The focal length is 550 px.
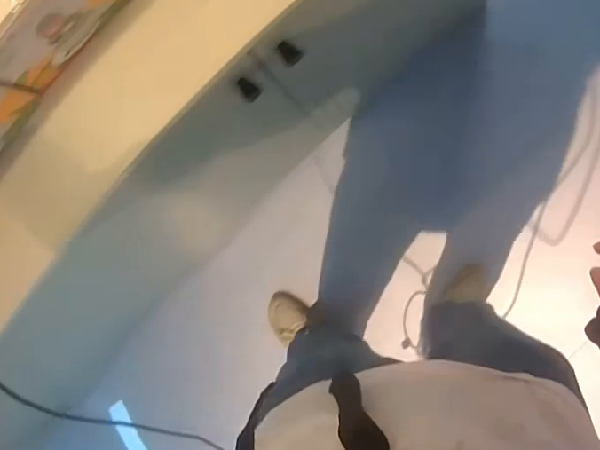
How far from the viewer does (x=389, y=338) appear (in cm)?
135.8

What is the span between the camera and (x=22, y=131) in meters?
0.564

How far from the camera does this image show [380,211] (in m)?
1.321

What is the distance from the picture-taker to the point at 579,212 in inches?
50.22

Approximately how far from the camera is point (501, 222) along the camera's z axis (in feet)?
4.281

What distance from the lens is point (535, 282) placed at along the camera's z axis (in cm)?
129.8

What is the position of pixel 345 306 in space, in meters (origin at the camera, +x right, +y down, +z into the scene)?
(0.115, 0.207, 1.384)

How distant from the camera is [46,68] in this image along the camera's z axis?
523 millimetres

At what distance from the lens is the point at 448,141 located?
1284mm

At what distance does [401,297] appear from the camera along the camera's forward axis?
135.5cm
